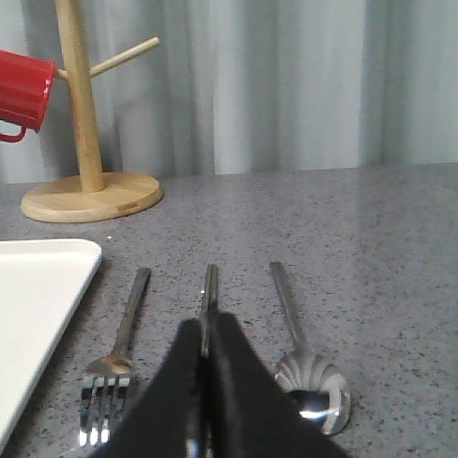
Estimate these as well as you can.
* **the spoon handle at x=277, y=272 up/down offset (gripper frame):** down: 11.7 cm
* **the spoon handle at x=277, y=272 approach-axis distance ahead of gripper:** 26.6 cm
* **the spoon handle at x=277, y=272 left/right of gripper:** right
